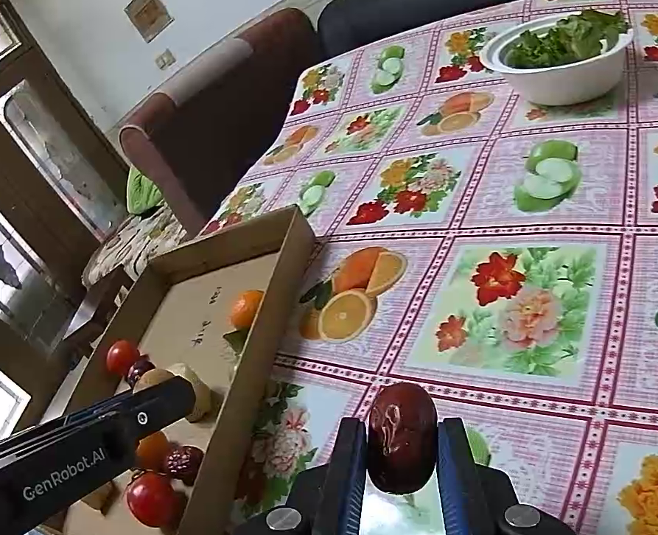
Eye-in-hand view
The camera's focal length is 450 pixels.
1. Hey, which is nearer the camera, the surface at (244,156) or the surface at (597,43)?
the surface at (597,43)
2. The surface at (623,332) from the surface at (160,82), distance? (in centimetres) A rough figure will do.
approx. 303 cm
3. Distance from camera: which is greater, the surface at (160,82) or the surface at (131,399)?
the surface at (160,82)
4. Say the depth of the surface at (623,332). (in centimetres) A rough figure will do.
approx. 18 cm
